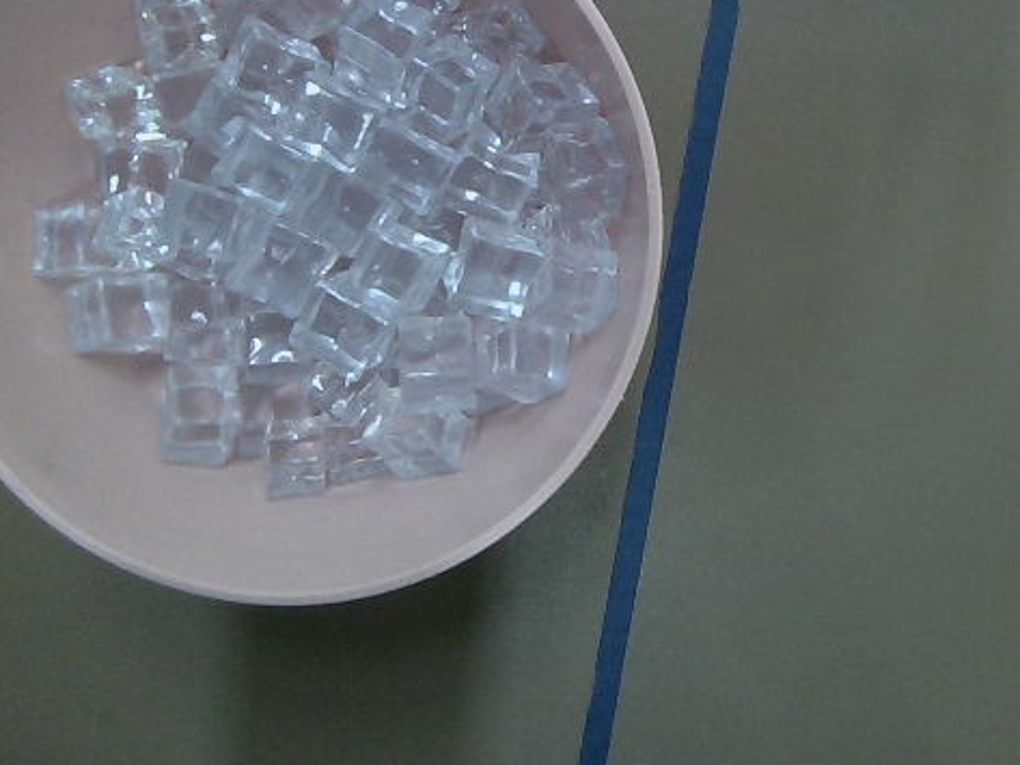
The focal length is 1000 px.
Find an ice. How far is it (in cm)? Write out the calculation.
Position in the image: (117, 311)
Edges: (67, 313), (167, 313)
Apparent size = 167 - 67 = 100 px
Real size ≈ 3.0 cm
Depth = focal length * real size / apparent size = 1000 * 3.0 / 100 = 30.0 cm
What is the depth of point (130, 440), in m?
0.304
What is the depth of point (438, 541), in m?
0.274
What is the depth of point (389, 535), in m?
0.291
